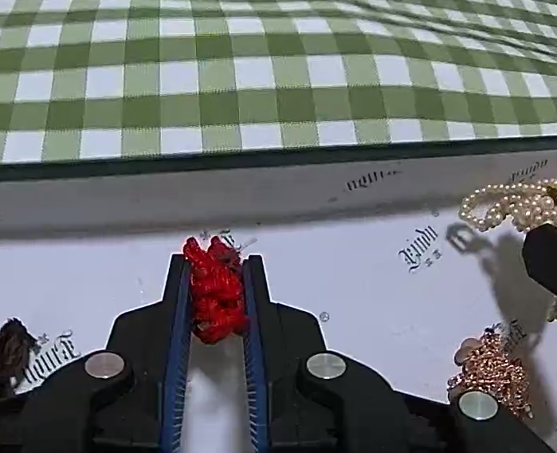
Taking depth into account, what's the distance between pixel x=80, y=199 and pixel x=232, y=295, in centimetres? Number only.
5.3
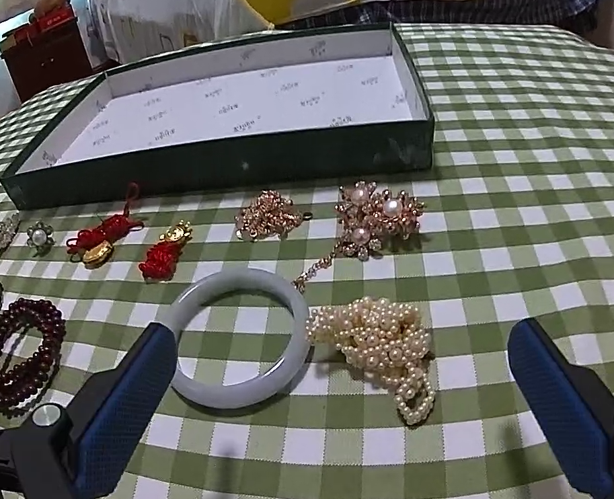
Taking depth into account, what's the distance between pixel x=363, y=173 and pixel x=425, y=283, in centimetres? Number only.
8.9
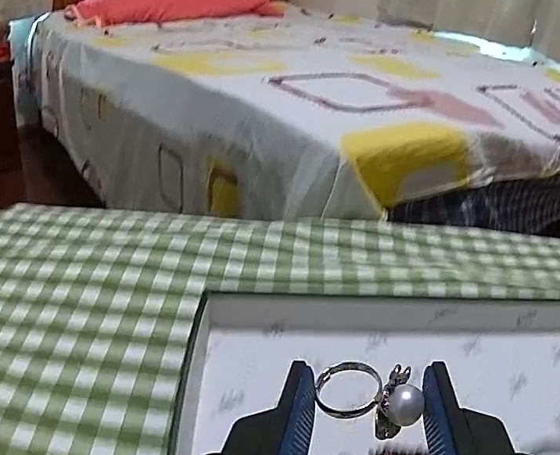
Taking depth into account, what's the distance between pixel x=542, y=76 and pixel x=206, y=435, in centimetres? Number only.
149.8
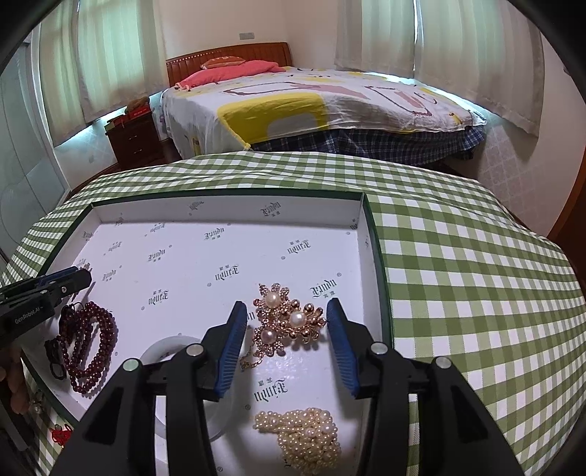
Taking depth into account, what's the distance between pixel x=240, y=206 and pixel x=144, y=115, in centimetres? Number only.
201.2
